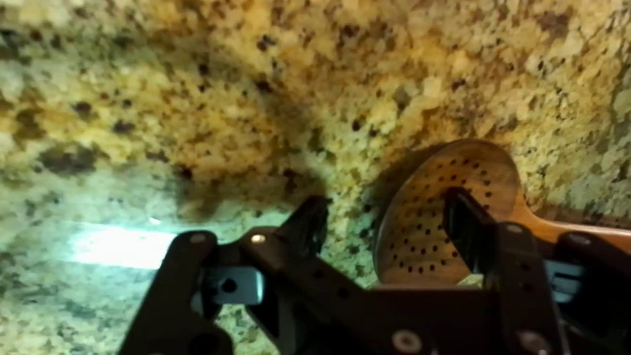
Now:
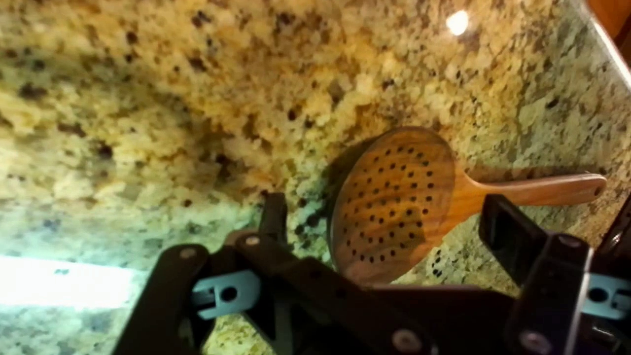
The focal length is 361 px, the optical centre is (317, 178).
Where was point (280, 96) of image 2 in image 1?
[344, 109]
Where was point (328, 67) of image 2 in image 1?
[393, 74]
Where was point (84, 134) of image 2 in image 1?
[167, 160]
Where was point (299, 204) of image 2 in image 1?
[364, 209]
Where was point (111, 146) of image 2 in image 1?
[190, 168]
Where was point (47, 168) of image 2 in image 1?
[139, 191]
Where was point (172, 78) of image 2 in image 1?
[241, 102]
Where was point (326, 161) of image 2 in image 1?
[391, 167]
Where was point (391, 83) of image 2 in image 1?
[462, 83]
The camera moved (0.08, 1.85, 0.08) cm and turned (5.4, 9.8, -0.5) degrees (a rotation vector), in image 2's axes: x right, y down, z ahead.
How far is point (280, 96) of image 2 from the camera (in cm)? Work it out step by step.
Same point in image 1: (344, 109)
Lens distortion: small
Corrected for the turn = (344, 109) rotated by (-5.4, -9.8, 0.5) degrees = (283, 144)
Shift in y = 144 − 96 = 48 px
Pixels from centre = 144 − 178 = -34 px
Depth = (focal length × move down − pixels from centre × move ahead) / shift = (361 × 1.85 − (-34) × 0.08) / 48 = (667.85 − (-2.72)) / 48 = 670.57 / 48 = 14.0 cm
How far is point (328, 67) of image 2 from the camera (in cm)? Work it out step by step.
Same point in image 1: (393, 74)
Lens distortion: small
Corrected for the turn = (393, 74) rotated by (-5.4, -9.8, 0.5) degrees = (330, 112)
Shift in y = 112 − 67 = 45 px
Pixels from centre = 112 − 178 = -66 px
Depth = (focal length × move down − pixels from centre × move ahead) / shift = (361 × 1.85 − (-66) × 0.08) / 45 = (667.85 − (-5.28)) / 45 = 673.13 / 45 = 15.0 cm
